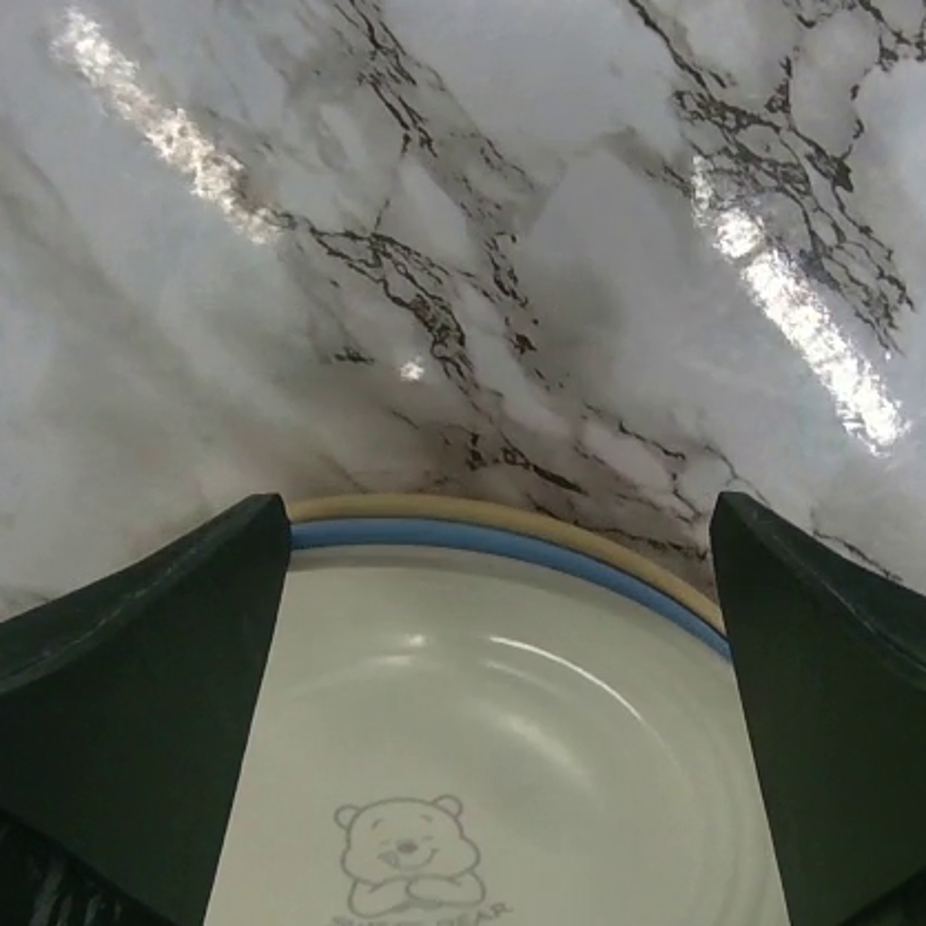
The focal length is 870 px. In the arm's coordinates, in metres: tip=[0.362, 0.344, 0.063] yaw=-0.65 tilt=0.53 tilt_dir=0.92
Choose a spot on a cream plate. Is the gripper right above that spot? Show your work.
Cream plate: pixel (492, 743)
Where the gripper would land: (502, 421)
Gap right in the image ≈ -0.003 m
Gap up in the image ≈ -0.072 m
Image right, in the arm's axes = (cos(yaw), sin(yaw)) = (cos(-0.65), sin(-0.65)) = (0.796, -0.605)
Image up, in the arm's axes = (-sin(yaw), cos(yaw)) = (0.605, 0.796)
Move = gap right × image right + gap up × image up = -0.003 × (0.796, -0.605) + (-0.072) × (0.605, 0.796) = (-0.046, -0.055) m
Goal = tip + move = (0.362, 0.344) + (-0.046, -0.055) = (0.316, 0.289) m
Length of the move = √((-0.046)² + (-0.055)²) = 0.072 m
Lined up (within 0.02 m)? 0.072 ≥ 0.02, so no
